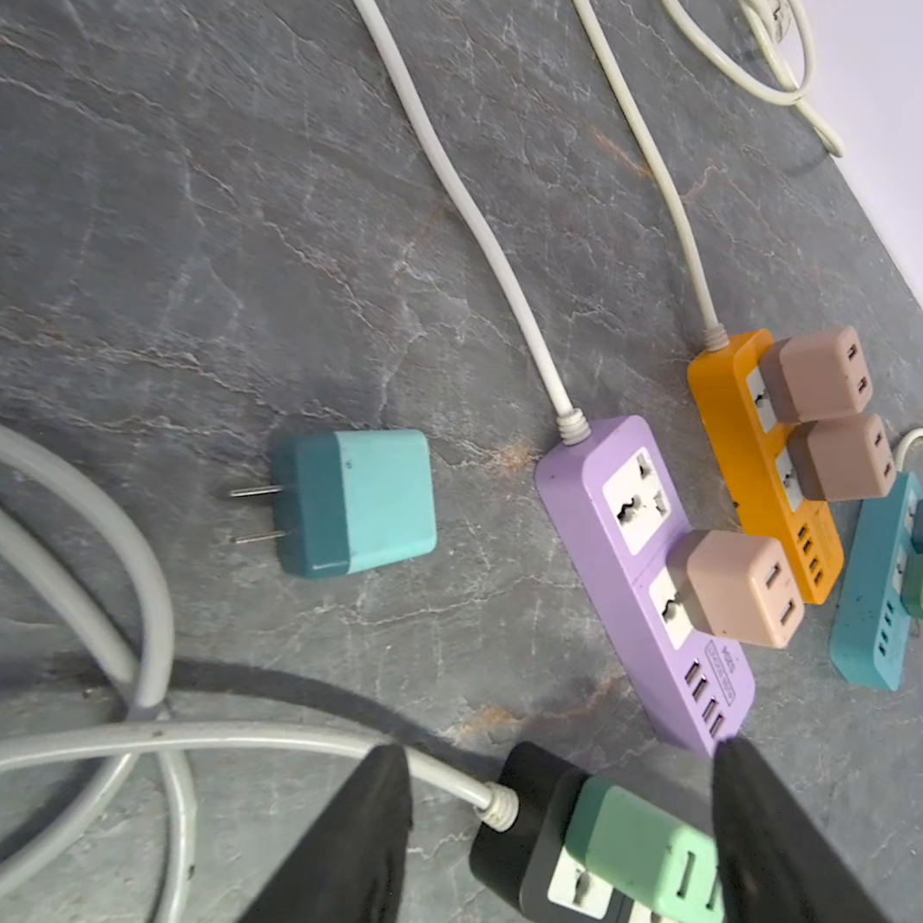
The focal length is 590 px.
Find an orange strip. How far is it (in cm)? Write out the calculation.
Pixel: (733, 411)
Edges: (726, 346), (812, 604)
Span in the image = sqrt((812 - 726)^2 + (604 - 346)^2) = 272 px
Actual span: about 15.8 cm
Distance from the camera = focal length * actual span / span in the image = 590 * 15.8 / 272 = 34.3 cm
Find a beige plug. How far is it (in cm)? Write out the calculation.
Pixel: (742, 590)
Edges: (671, 574), (802, 599)
Span in the image = sqrt((802 - 671)^2 + (599 - 574)^2) = 133 px
Actual span: about 5.5 cm
Distance from the camera = focal length * actual span / span in the image = 590 * 5.5 / 133 = 24.4 cm
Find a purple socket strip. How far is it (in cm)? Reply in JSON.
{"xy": [572, 496], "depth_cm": 24.7}
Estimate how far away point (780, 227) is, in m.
0.426
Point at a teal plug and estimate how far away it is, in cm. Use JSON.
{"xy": [356, 500], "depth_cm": 18.2}
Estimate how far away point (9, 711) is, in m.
0.148
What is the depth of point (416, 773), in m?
0.202
